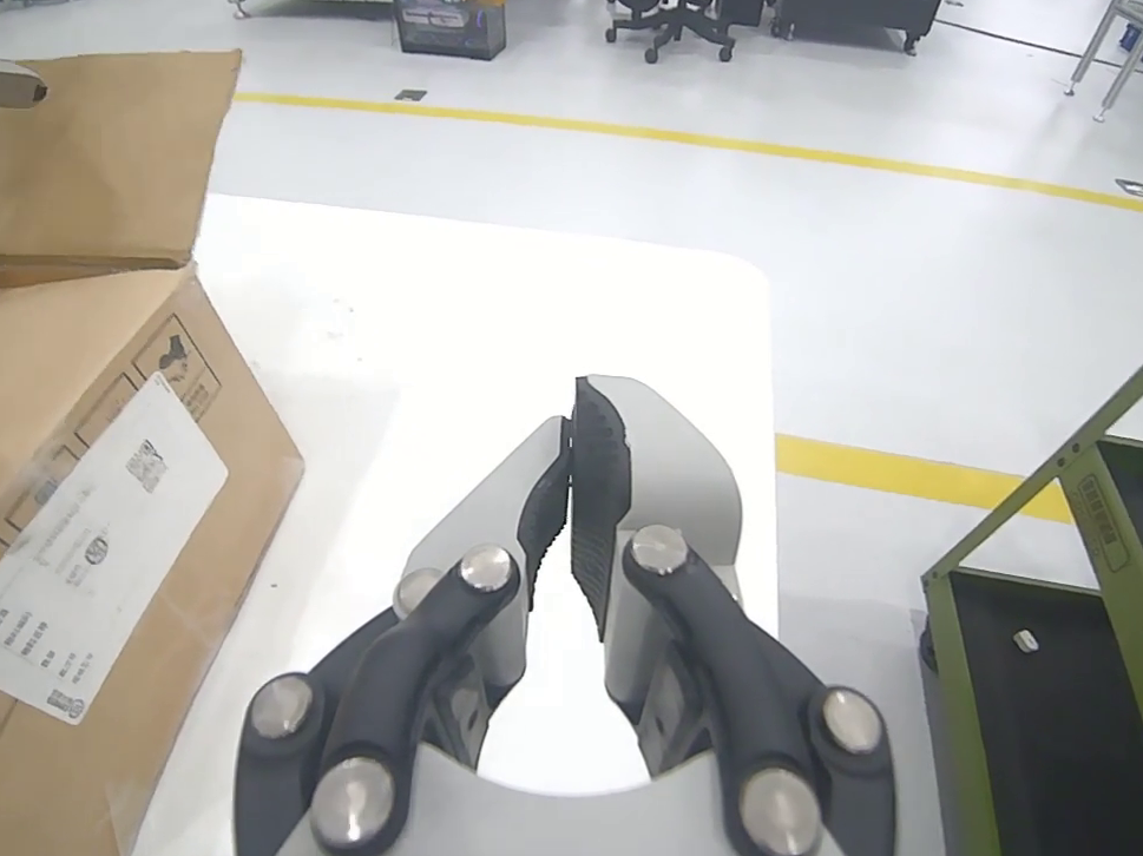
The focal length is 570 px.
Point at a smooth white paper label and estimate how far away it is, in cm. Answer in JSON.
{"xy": [79, 551], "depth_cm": 22.5}
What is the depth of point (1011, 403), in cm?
131.3
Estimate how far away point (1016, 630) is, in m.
0.82
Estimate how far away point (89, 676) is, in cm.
23.1
